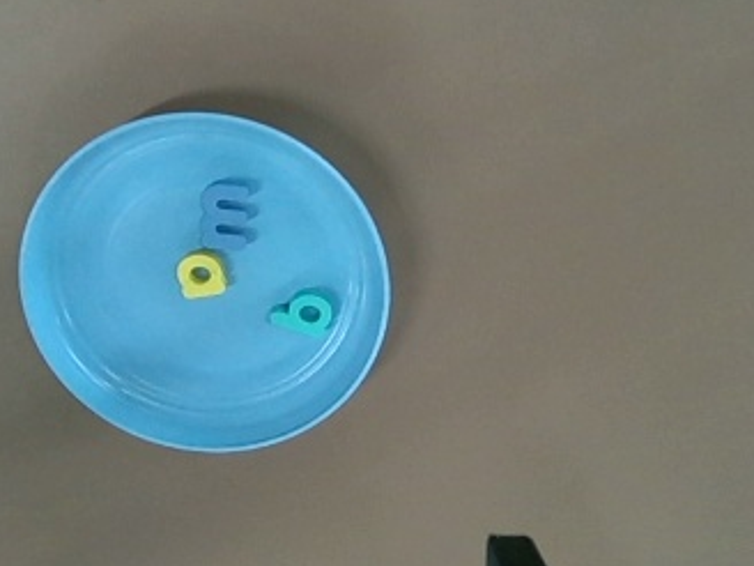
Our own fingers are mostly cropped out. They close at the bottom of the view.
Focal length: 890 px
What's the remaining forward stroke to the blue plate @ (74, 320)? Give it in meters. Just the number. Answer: 0.333
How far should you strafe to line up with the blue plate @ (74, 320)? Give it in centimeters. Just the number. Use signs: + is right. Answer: -10.7
